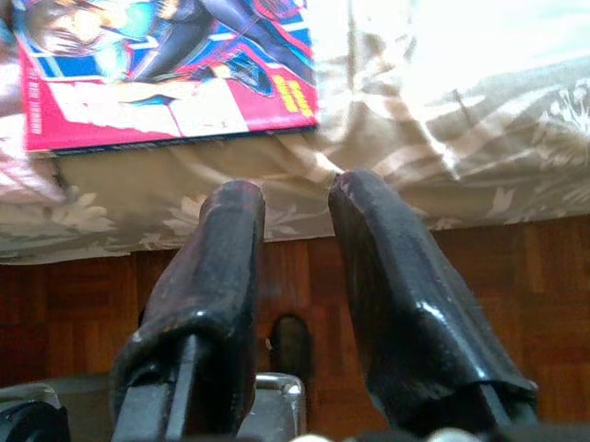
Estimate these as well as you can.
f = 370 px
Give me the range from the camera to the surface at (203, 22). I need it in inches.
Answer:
It's 10.3 inches away.
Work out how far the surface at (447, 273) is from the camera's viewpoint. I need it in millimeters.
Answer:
Roughly 66 millimeters.
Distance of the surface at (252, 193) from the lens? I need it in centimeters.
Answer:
It's about 8.2 centimeters away.
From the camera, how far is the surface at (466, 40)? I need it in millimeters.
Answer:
It's 276 millimeters away.
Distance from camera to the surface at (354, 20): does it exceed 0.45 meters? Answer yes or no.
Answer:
no
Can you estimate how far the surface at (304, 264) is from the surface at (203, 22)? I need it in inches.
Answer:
That's roughly 20.8 inches.
